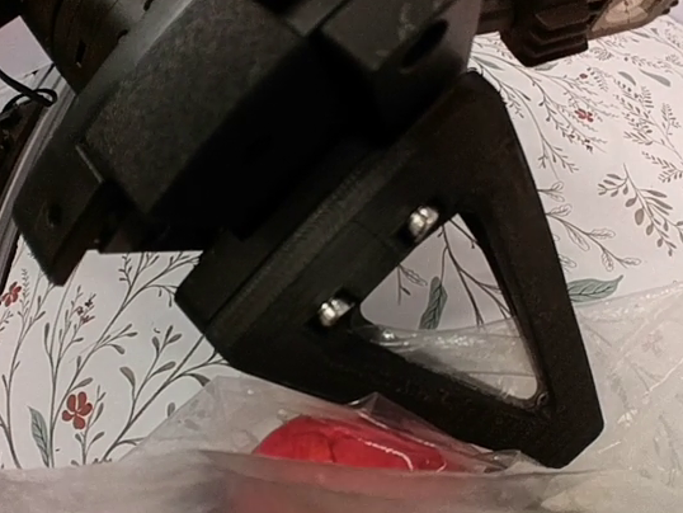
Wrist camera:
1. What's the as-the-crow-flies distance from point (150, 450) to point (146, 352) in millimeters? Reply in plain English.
~42 mm
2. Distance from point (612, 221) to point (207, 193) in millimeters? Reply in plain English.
approx 204 mm
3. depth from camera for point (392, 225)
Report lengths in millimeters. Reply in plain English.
It's 68 mm away.
